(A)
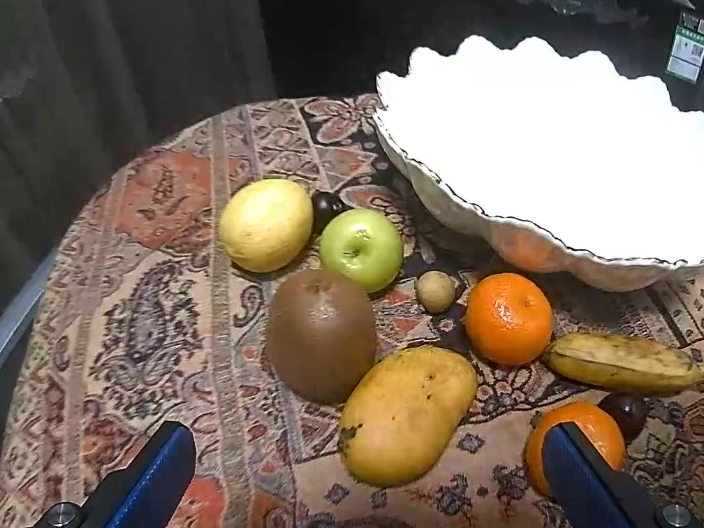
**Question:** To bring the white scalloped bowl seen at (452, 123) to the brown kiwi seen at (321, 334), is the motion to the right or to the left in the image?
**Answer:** left

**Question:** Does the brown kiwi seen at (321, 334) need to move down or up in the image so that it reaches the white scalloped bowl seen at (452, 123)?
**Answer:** up

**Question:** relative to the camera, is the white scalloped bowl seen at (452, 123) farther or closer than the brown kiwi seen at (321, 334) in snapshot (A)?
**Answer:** farther

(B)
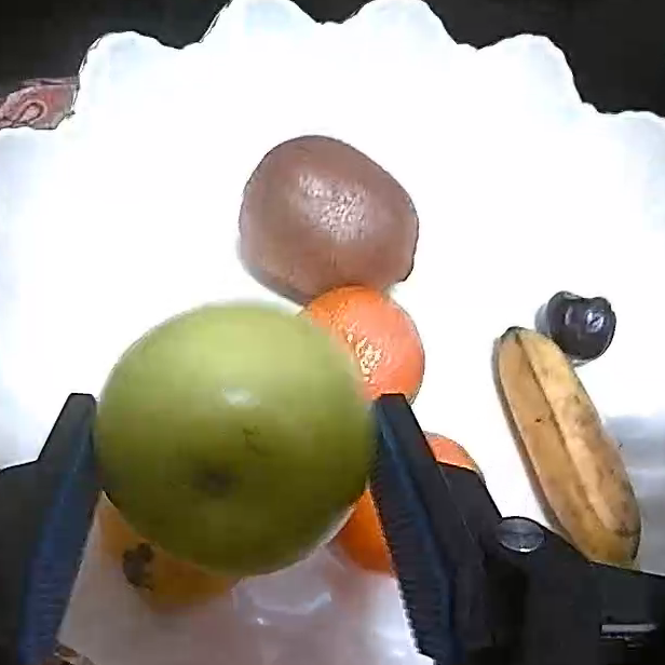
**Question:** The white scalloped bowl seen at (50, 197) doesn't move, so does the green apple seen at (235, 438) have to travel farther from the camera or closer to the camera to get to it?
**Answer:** farther

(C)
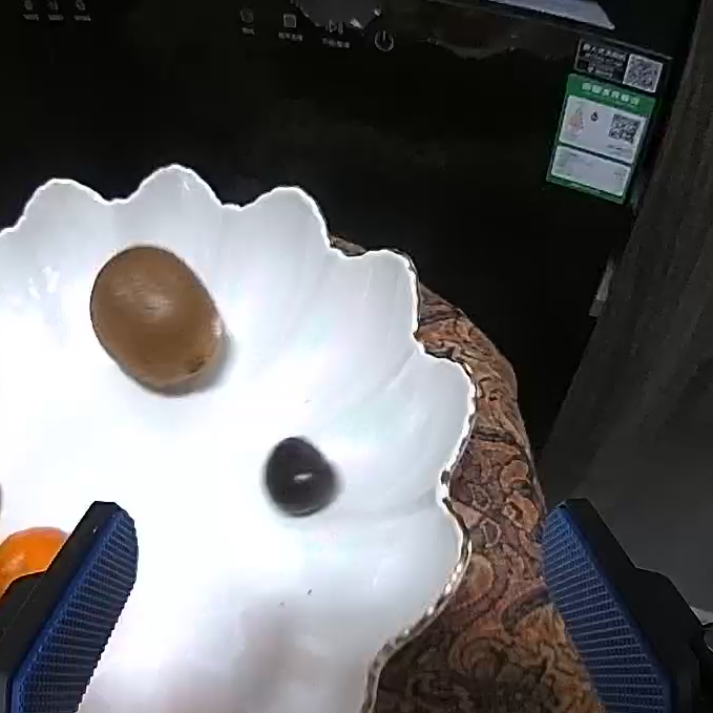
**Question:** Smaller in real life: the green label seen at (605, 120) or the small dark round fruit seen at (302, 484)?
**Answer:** small dark round fruit

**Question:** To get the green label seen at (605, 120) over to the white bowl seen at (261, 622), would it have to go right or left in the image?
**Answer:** left

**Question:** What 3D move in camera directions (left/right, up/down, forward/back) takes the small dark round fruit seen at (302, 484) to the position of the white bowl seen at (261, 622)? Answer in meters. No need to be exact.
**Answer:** 0.01 to the left; 0.05 down; 0.02 back

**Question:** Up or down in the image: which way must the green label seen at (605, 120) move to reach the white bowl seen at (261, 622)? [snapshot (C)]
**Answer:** down

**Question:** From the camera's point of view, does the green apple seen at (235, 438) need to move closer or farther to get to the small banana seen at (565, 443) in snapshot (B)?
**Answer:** farther

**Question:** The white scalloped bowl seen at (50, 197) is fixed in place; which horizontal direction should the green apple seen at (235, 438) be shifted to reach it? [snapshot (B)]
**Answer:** left

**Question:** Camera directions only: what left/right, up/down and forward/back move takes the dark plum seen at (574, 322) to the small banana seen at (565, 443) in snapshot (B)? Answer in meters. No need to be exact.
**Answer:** 0.02 to the left; 0.04 down; 0.03 back

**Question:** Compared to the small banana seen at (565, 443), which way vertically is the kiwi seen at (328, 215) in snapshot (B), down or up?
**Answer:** up

